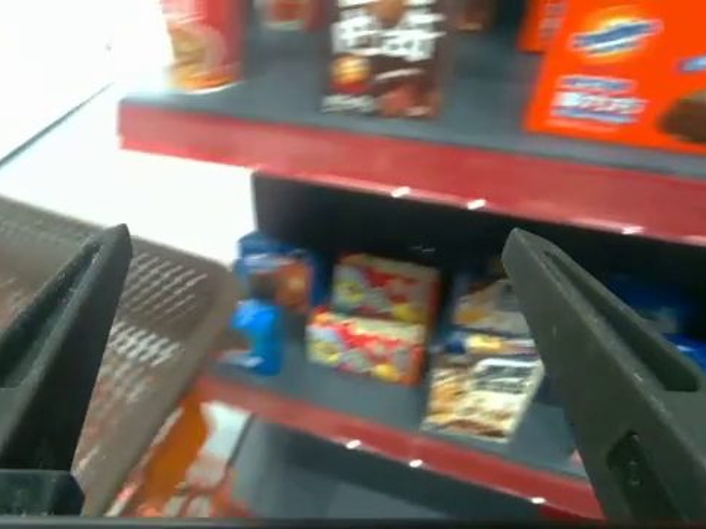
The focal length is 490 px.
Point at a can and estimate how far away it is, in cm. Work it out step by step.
Pixel: (196, 38)
Endpoints: (172, 46), (240, 46)
Size in pixels = 240 - 172 = 68 px
True size: about 5.7 cm
Distance = focal length * true size / size in pixels = 490 * 5.7 / 68 = 41.1 cm
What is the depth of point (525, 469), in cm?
57.6
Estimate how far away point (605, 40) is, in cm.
30.8
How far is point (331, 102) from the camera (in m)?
0.376
